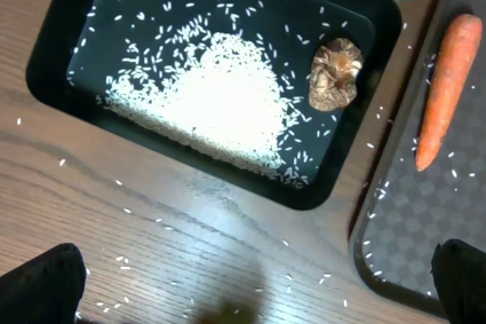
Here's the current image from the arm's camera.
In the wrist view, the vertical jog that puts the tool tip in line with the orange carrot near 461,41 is 0.3 centimetres up.
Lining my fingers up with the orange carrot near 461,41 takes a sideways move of 16.6 centimetres right.
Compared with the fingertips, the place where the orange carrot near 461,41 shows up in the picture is higher.
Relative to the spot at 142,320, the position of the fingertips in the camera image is higher.
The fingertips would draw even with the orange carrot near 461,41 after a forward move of 23.5 centimetres.
